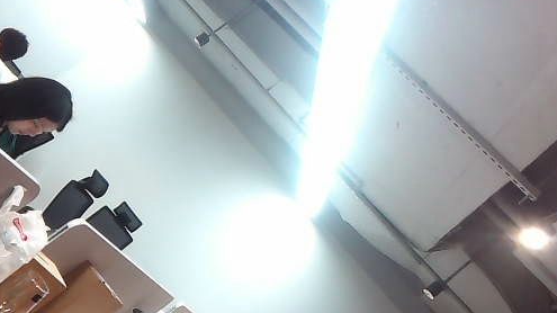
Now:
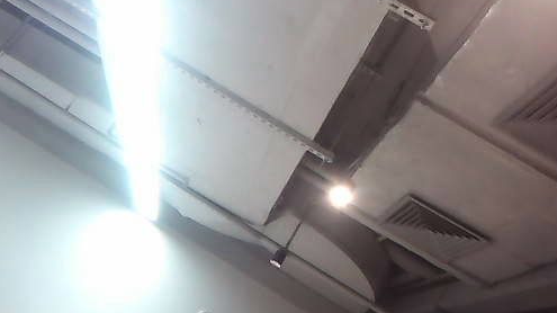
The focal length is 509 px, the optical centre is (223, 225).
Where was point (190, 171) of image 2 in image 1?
[368, 176]
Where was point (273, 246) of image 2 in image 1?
[432, 276]
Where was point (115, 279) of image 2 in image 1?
[261, 259]
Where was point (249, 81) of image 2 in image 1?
[468, 95]
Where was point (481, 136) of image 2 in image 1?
out of view
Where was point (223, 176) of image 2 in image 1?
[401, 189]
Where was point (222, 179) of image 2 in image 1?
[399, 192]
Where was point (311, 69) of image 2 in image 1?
[545, 95]
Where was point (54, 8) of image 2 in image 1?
out of view
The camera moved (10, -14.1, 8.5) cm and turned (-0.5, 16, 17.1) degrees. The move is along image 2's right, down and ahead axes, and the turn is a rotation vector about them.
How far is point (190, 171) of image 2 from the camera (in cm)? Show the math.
Match in image 1: (368, 176)
Lens distortion: small
With the camera's turn undone = (368, 176) rotated by (0.5, -16, -17.1) degrees = (204, 155)
Shift in y = 155 − 171 = -16 px
Pixels from centre = 155 − 225 = -70 px
Depth = (focal length × move down − pixels from centre × move ahead) / shift = (509 × (-14.1) − (-70) × 8.5) / (-16) = (-7176.9 − (-595)) / (-16) = -6581.9 / (-16) = 411.4 cm
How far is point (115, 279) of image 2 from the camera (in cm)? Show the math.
Match in image 1: (261, 259)
Lens distortion: small
With the camera's turn undone = (261, 259) rotated by (0.5, -16, -17.1) degrees = (127, 264)
Shift in y = 264 − 279 = -15 px
Pixels from centre = 264 − 225 = 39 px
Depth = (focal length × move down − pixels from centre × move ahead) / shift = (509 × (-14.1) − 39 × 8.5) / (-15) = (-7176.9 − 331.5) / (-15) = -7508.4 / (-15) = 500.6 cm
